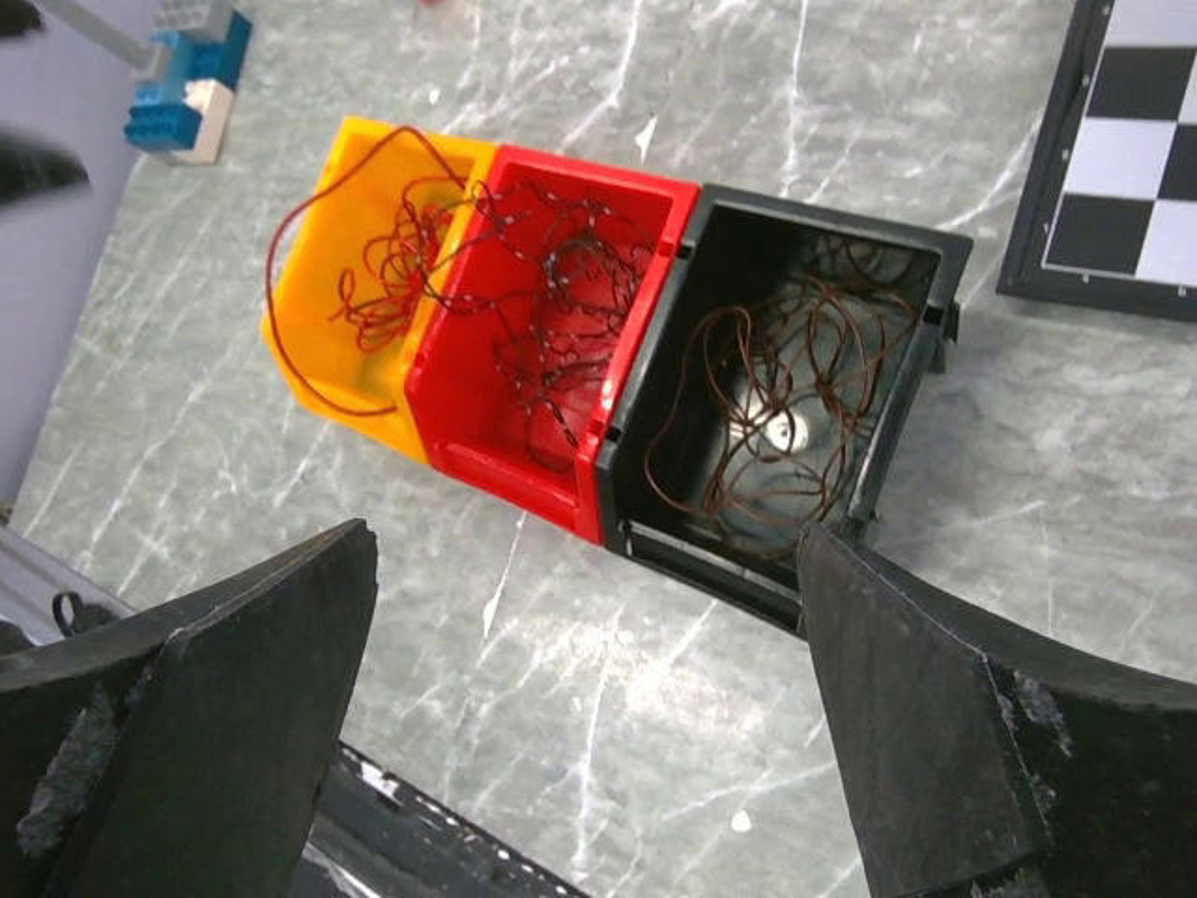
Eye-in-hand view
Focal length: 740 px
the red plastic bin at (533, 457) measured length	180mm
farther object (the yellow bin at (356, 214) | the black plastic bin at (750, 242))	the yellow bin
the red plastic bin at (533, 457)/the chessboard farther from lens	the red plastic bin
